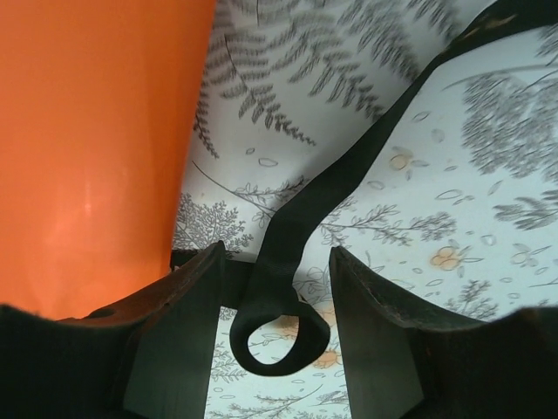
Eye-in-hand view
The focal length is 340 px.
1. How far does the arm still need to advance before the fingertips are even with the paper at (87, 131), in meters?
0.034 m
2. Relative to my gripper, is the paper at (87, 131) on the left or the right?
Left
